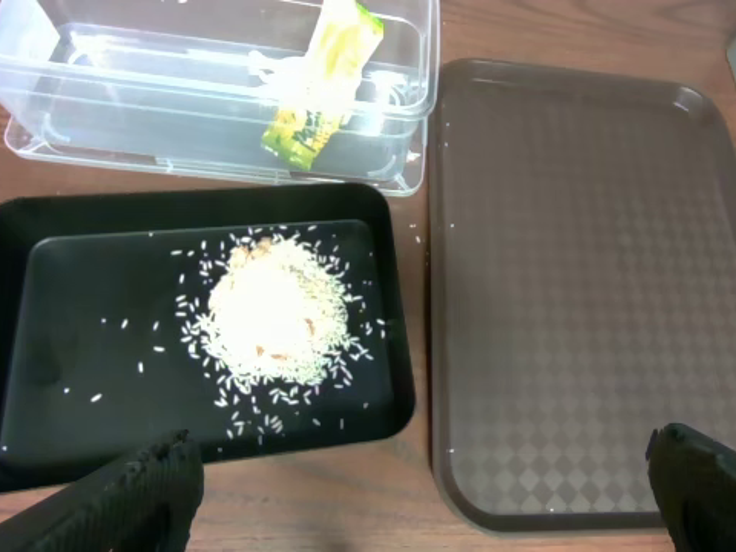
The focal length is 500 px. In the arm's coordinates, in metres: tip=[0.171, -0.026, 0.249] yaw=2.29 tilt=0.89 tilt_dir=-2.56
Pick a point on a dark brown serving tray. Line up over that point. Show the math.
Dark brown serving tray: pixel (611, 335)
Where the gripper would land: (355, 485)
Error right in the picture ≈ 0.196 m
Error up in the picture ≈ 0.113 m
Picture right, in the arm's axes = (cos(yaw), sin(yaw)) = (cos(2.29), sin(2.29)) = (-0.659, 0.752)
Picture up, in the arm's axes = (-sin(yaw), cos(yaw)) = (-0.752, -0.659)
Move = error right × picture right + error up × picture up = 0.196 × (-0.659, 0.752) + 0.113 × (-0.752, -0.659) = (-0.214, 0.073) m
Goal = tip + move = (0.171, -0.026) + (-0.214, 0.073) = (-0.043, 0.047) m
Distance to move = √((-0.214)² + 0.073²) = 0.226 m
Lined up before the move (within 0.02 m)? 0.226 ≥ 0.02, so no
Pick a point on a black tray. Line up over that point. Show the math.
Black tray: pixel (75, 270)
Where the gripper would land: (355, 485)
Error right in the picture ≈ -0.209 m
Error up in the picture ≈ 0.139 m
Picture right, in the arm's axes = (cos(yaw), sin(yaw)) = (cos(2.29), sin(2.29)) = (-0.659, 0.752)
Picture up, in the arm's axes = (-sin(yaw), cos(yaw)) = (-0.752, -0.659)
Move = error right × picture right + error up × picture up = -0.209 × (-0.659, 0.752) + 0.139 × (-0.752, -0.659) = (0.033, -0.249) m
Goal = tip + move = (0.171, -0.026) + (0.033, -0.249) = (0.204, -0.275) m
Distance to move = √(0.033² + (-0.249)²) = 0.251 m
Lined up before the move (within 0.02 m)? 0.251 ≥ 0.02, so no
